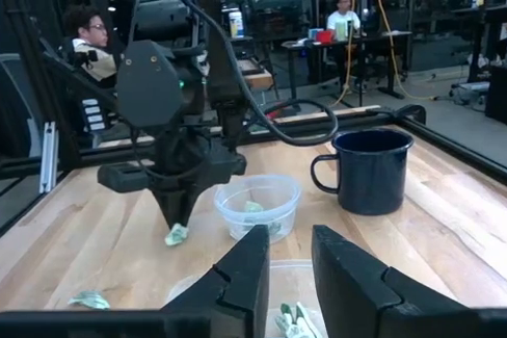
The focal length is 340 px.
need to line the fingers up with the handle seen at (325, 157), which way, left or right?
Right.
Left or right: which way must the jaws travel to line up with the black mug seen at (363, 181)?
Right.
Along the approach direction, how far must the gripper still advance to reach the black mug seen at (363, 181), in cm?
30.0 cm.
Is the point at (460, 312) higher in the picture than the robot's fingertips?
No.
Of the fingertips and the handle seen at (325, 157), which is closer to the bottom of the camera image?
The fingertips.
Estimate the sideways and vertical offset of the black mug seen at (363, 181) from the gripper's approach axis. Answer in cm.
11.0 cm right, 8.5 cm down.
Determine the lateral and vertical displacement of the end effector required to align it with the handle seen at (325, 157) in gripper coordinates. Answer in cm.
7.0 cm right, 6.7 cm down.
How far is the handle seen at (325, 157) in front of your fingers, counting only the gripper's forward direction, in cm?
34.6 cm.
